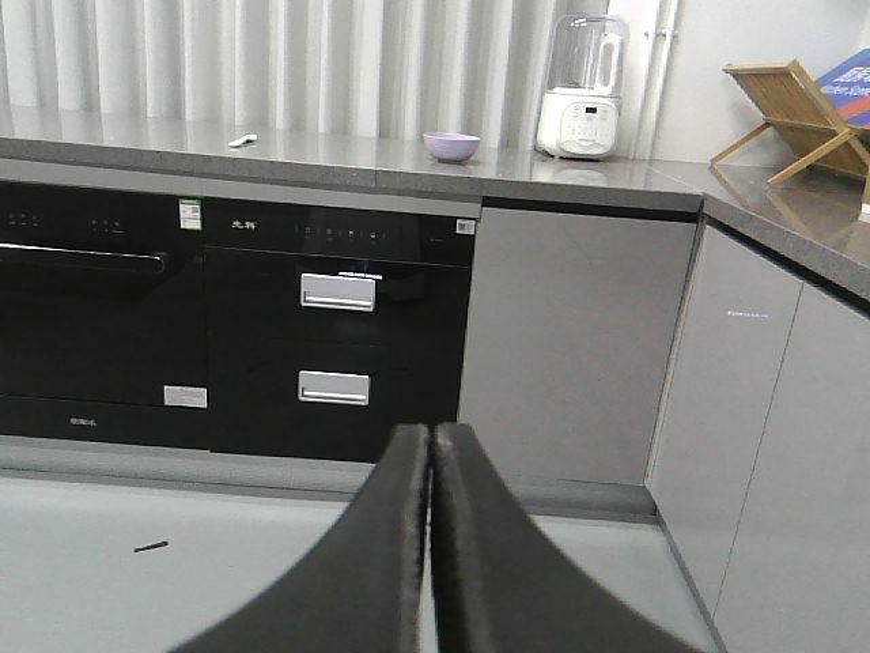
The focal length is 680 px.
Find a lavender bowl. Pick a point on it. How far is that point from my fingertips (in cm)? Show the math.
Where the fingertips would meet: pixel (434, 475), depth ≈ 12.0 cm
Lavender bowl: pixel (450, 147), depth ≈ 152.6 cm
Ahead = object depth - fingertip depth = 152.6 - 12.0 = 140.6 cm
Right of the fingertips ≈ 3.8 cm
Down from the fingertips ≈ -38.8 cm
Total distance = sqrt(ahead^2 + right^2 + down^2) = sqrt(140.6^2 + 3.8^2 + (-38.8)^2) = 145.9 cm
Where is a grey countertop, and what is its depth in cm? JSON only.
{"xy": [339, 168], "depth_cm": 139.6}
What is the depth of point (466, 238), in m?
1.456
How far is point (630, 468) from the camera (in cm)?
164.2
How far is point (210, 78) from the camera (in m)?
1.994
